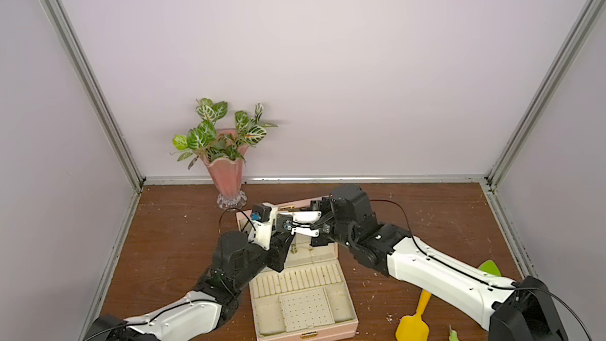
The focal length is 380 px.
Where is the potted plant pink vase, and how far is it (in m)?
(223, 151), 1.034 m
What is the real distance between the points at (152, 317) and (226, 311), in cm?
16.4
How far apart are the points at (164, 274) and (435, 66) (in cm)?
92.0
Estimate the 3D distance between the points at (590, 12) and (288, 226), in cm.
82.7
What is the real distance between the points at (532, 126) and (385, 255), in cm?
76.4
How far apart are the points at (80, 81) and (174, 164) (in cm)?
32.7
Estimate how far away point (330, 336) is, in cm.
86.5
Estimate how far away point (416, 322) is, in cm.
92.1
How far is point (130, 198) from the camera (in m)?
1.266
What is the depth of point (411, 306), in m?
0.950
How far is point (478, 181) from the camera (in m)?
1.249
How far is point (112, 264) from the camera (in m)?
1.098
